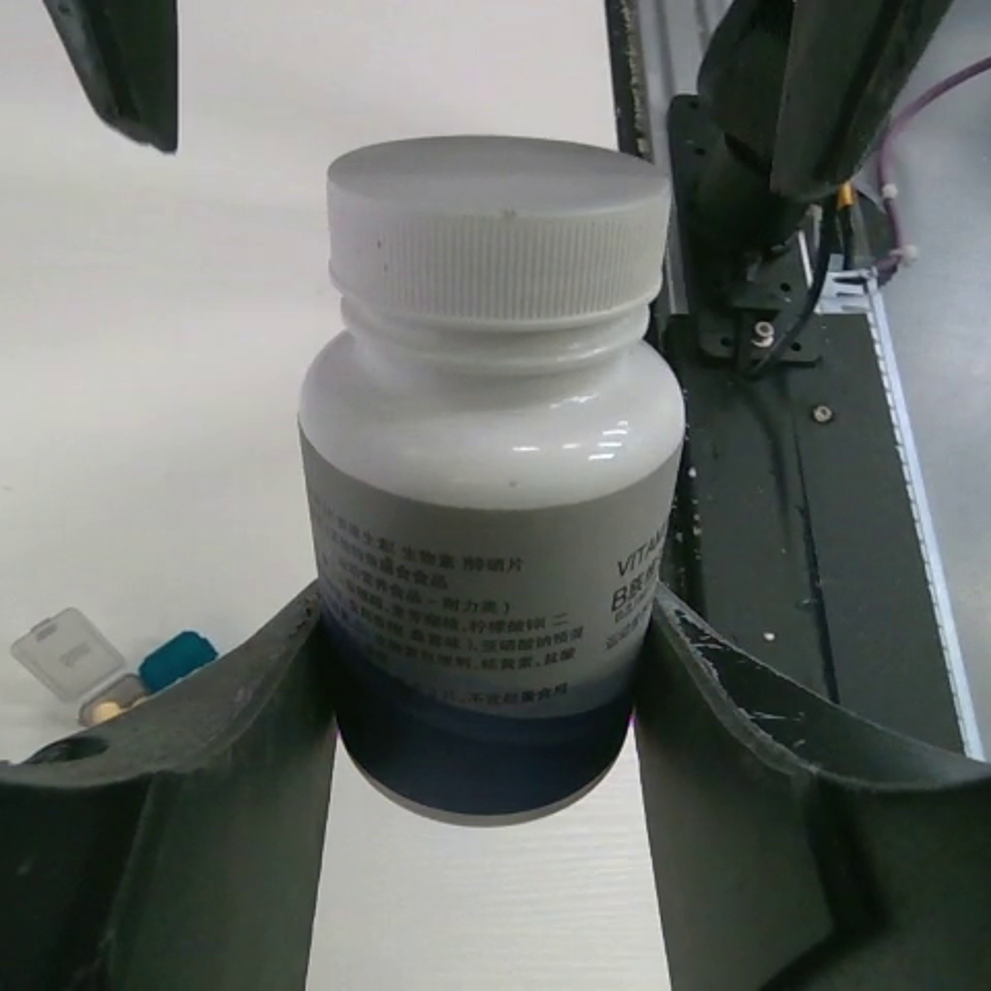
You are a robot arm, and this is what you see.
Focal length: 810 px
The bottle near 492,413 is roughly 47 millimetres across.
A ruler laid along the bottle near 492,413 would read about 97 millimetres.
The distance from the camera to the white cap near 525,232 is 79 millimetres.
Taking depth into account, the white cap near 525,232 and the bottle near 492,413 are 20 millimetres apart.
